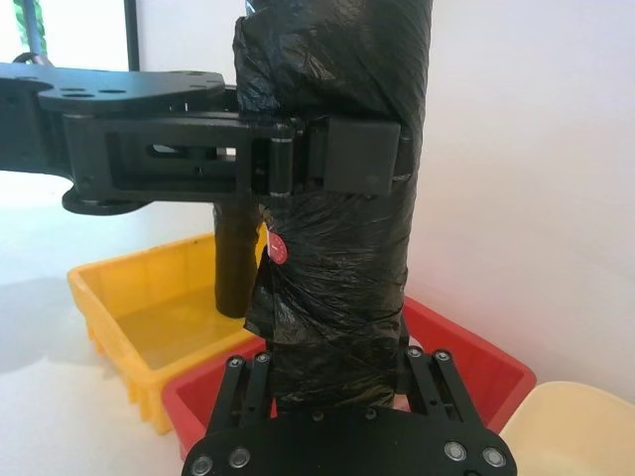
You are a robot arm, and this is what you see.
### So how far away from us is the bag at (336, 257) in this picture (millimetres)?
114 mm

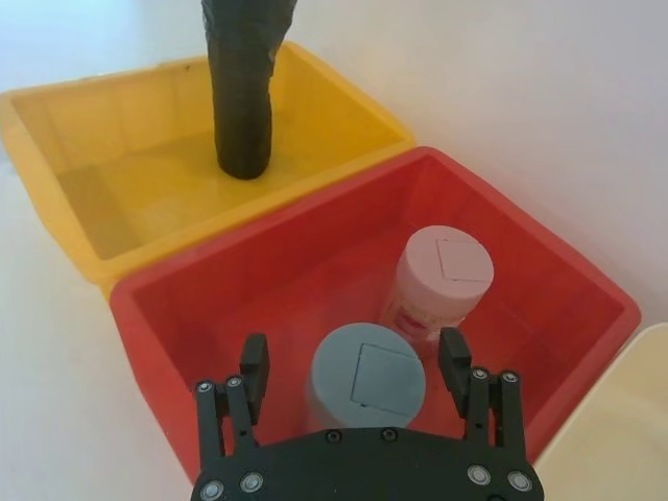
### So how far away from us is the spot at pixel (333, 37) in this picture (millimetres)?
473 mm

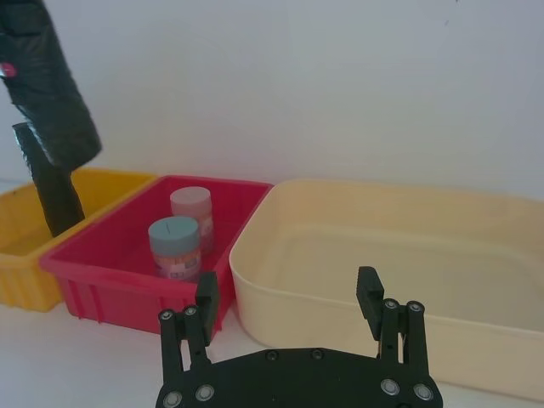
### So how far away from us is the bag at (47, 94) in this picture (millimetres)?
277 mm

